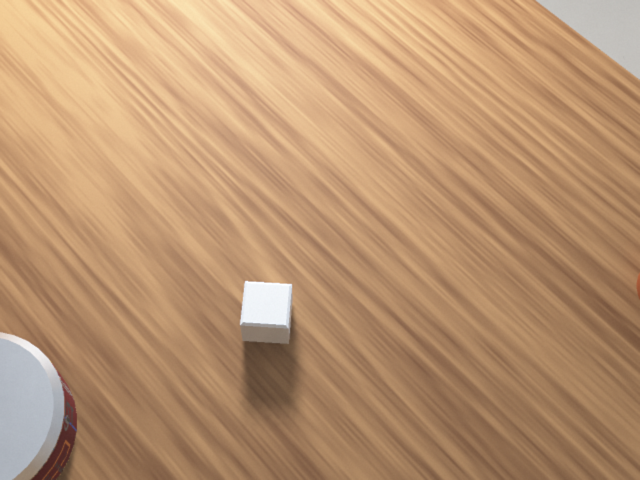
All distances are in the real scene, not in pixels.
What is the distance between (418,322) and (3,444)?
8.39 inches

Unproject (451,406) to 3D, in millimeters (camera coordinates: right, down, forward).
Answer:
(67, 85, 448)

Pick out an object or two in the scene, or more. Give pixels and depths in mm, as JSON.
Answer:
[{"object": "cube", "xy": [266, 312], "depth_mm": 444}]

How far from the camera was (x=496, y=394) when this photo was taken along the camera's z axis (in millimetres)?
452

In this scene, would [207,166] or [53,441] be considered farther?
[207,166]

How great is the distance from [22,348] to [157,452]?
83 mm

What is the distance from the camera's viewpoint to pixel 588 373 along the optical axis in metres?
0.46

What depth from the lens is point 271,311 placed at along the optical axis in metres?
0.44

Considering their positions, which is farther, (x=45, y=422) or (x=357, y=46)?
(x=357, y=46)

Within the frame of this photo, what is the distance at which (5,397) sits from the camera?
410mm

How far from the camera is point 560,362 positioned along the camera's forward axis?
1.510ft

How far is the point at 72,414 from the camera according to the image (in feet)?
1.40

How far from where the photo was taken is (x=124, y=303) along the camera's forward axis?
47.1 cm

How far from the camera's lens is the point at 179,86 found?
1.763 ft

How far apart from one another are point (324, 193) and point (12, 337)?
18.5 cm

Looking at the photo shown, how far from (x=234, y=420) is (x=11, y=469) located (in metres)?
0.11

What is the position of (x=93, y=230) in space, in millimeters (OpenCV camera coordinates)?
(-126, -5, 491)

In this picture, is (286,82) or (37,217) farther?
(286,82)
